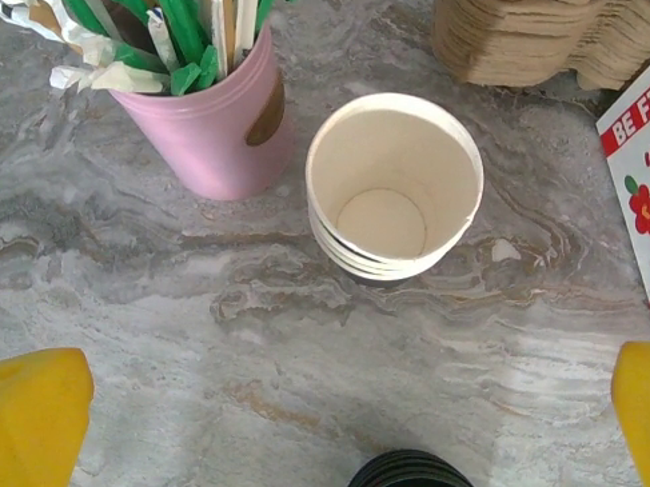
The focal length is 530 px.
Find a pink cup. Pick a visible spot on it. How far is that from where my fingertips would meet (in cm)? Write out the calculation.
Where the fingertips would meet: pixel (347, 375), depth ≈ 9.3 cm
Pink cup: pixel (224, 138), depth ≈ 33.2 cm
Ahead = object depth - fingertip depth = 33.2 - 9.3 = 23.9 cm
Right of the fingertips ≈ -7.4 cm
Down from the fingertips ≈ -6.0 cm
Total distance = √(ahead² + right² + down²) = √(23.9² + (-7.4)² + (-6.0)²) = 25.7 cm
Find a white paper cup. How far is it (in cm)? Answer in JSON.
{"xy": [394, 164], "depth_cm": 33.4}
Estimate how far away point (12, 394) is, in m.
0.075
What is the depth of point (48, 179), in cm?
43.7
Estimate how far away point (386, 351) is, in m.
0.376
